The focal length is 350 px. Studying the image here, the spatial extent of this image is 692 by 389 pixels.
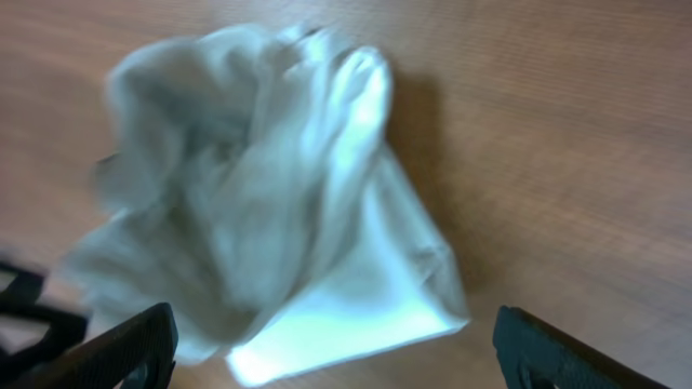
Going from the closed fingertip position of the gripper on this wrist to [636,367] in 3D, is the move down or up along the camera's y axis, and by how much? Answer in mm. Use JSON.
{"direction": "down", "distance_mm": 47}

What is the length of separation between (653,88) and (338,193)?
0.14 metres

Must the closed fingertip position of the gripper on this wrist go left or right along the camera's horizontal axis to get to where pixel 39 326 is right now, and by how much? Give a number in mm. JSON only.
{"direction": "left", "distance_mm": 129}

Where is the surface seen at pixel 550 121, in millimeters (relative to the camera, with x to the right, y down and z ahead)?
(96, -33, 161)

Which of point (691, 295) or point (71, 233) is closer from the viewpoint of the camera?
point (691, 295)

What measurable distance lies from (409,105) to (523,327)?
133 millimetres

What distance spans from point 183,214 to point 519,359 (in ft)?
0.58

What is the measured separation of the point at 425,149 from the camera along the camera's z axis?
0.19 m

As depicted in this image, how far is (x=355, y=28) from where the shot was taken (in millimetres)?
194

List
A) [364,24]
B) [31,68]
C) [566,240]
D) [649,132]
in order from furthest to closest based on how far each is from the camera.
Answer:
1. [31,68]
2. [364,24]
3. [566,240]
4. [649,132]

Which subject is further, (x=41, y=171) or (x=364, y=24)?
(x=41, y=171)

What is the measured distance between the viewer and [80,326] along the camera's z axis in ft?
0.52

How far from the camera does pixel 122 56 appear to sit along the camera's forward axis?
11.09 inches

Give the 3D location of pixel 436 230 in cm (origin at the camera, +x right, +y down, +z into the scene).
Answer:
(5.2, 2.0, 19.4)

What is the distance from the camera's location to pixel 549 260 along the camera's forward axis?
6.75 inches

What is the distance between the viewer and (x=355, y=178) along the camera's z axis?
0.17 m

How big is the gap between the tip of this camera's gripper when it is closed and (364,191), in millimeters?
88

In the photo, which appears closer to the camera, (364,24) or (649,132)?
(649,132)

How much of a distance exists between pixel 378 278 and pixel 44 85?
0.38 metres

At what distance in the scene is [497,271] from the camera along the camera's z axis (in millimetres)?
183

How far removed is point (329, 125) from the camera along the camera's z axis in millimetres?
173

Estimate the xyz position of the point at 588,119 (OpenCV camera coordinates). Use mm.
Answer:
(110, -33, 155)

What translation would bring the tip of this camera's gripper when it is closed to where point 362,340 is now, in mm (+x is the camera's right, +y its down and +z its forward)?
(11, 44, 93)

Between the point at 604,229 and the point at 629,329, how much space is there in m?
0.05

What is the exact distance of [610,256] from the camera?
0.16m

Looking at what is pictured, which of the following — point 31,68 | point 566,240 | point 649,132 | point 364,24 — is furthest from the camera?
point 31,68

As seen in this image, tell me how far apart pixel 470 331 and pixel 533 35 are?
154 millimetres
